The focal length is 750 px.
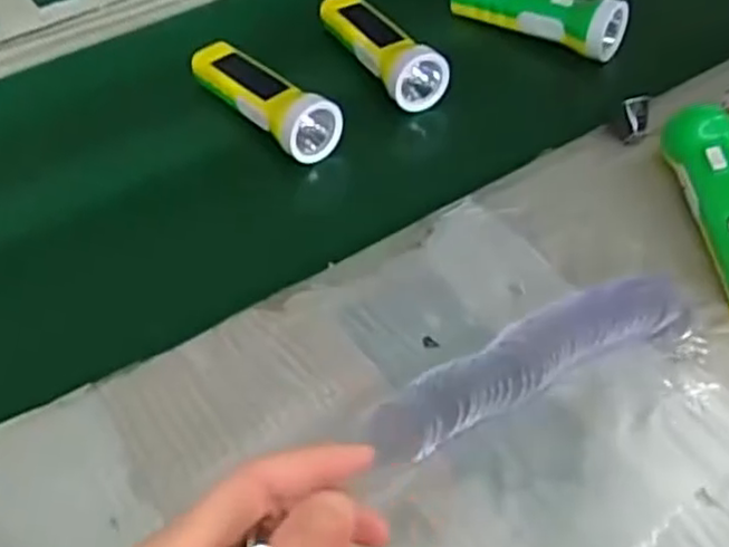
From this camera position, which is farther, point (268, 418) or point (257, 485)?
point (268, 418)

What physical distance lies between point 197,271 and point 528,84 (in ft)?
1.16

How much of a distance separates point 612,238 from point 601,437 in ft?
0.55

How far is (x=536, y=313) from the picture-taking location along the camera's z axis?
493 mm

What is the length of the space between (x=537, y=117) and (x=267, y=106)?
262mm

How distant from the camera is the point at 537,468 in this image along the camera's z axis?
433mm

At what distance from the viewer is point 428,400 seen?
457mm

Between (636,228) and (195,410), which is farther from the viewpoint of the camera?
(636,228)

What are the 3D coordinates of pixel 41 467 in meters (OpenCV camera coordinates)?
(-0.191, 0.115, 0.441)

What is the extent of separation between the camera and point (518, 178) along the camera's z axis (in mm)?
596

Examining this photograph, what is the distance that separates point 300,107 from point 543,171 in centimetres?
20.1

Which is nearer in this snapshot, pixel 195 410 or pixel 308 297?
pixel 195 410

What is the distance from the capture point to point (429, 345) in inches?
19.42

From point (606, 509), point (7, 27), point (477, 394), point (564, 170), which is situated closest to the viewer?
point (606, 509)

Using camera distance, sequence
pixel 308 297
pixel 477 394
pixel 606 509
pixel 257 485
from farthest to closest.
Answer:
1. pixel 308 297
2. pixel 477 394
3. pixel 606 509
4. pixel 257 485

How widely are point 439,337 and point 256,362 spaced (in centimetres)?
12.1

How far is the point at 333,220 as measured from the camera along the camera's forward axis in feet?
2.09

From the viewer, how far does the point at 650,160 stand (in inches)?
23.59

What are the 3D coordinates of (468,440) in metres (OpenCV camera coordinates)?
(0.061, 0.099, 0.444)

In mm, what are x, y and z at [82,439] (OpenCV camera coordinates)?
(-171, 100, 451)

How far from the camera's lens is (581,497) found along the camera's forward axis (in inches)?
16.55

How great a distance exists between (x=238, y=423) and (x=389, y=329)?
0.388 ft

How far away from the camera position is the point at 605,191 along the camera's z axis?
0.58 metres
